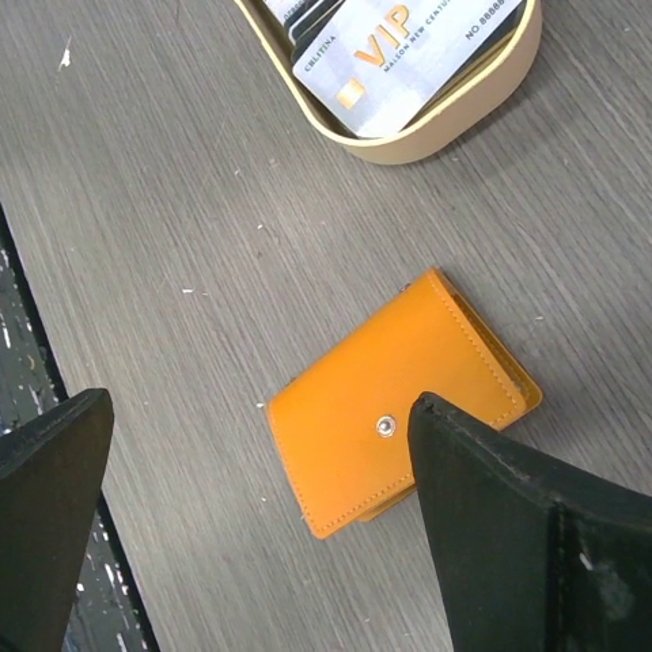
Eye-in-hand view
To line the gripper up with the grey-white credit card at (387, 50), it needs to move 0.053 m to the right.
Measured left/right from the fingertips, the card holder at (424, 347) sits 0.068 m to the right.
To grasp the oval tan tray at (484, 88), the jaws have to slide right.
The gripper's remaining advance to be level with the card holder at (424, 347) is 0.068 m.
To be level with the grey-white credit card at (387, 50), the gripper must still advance 0.160 m.
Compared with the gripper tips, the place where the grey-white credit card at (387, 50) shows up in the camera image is higher.
